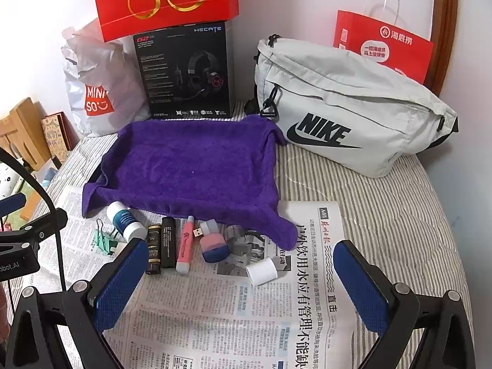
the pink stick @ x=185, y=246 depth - 0.28 m
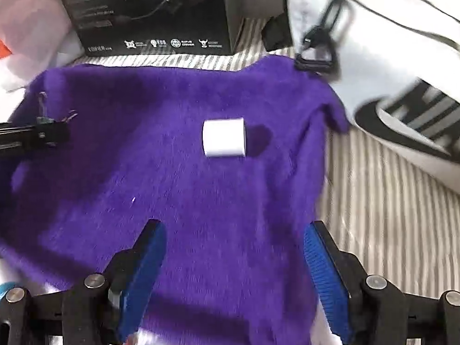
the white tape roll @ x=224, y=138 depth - 0.21 m
